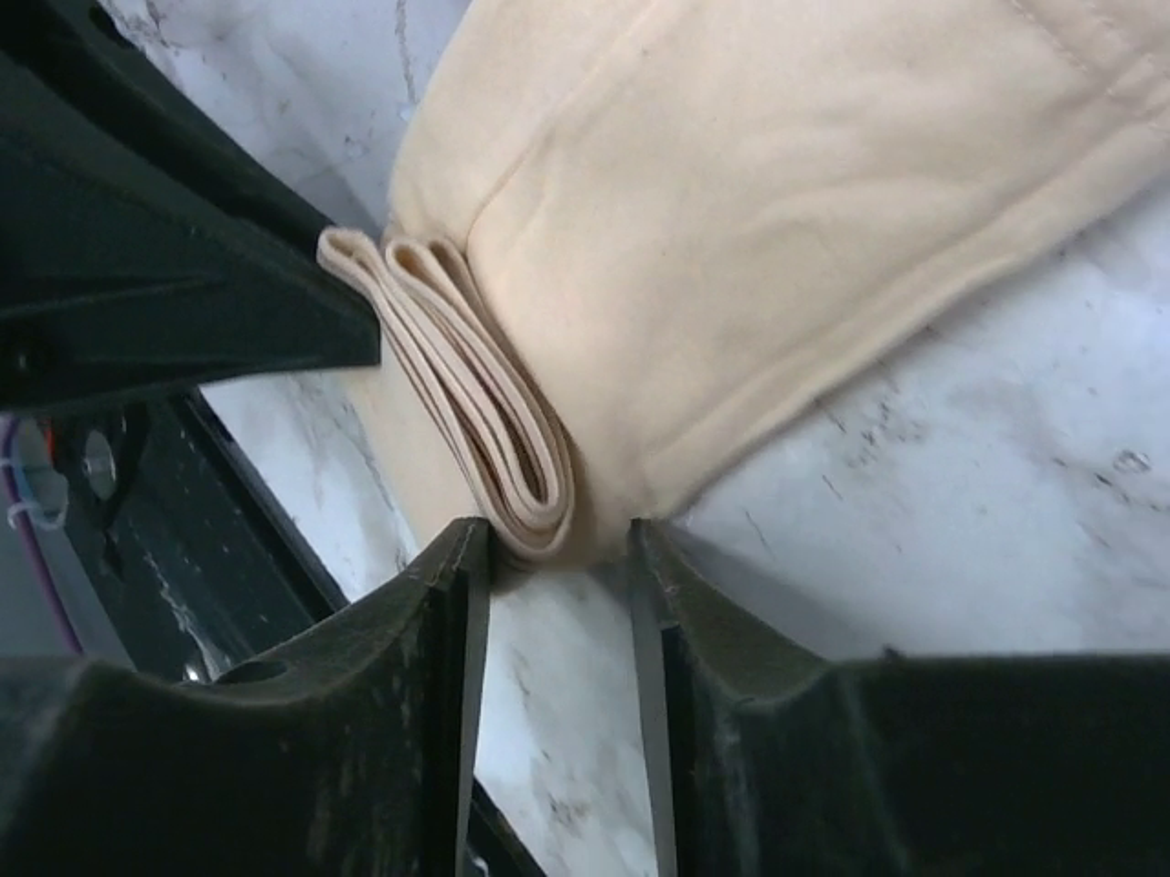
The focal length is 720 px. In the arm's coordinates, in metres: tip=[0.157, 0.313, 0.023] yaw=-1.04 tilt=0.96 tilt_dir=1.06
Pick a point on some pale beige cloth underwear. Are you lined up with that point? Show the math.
Pale beige cloth underwear: at (677, 211)
Going straight down, the gripper lands at: (562, 537)
Offset right in the picture ≈ 0.031 m
Offset up in the picture ≈ 0.061 m
Picture right, in the arm's axes = (cos(yaw), sin(yaw)) = (cos(-1.04), sin(-1.04)) = (0.506, -0.862)
Picture up, in the arm's axes = (-sin(yaw), cos(yaw)) = (0.862, 0.506)
Move = offset right · picture right + offset up · picture up = 0.031 · (0.506, -0.862) + 0.061 · (0.862, 0.506) = (0.068, 0.004) m
Target = tip + move = (0.157, 0.313) + (0.068, 0.004) = (0.225, 0.317) m
Distance to move = √(0.068² + 0.004²) = 0.068 m
Lined up (within 0.02 m)? 0.068 ≥ 0.02, so no
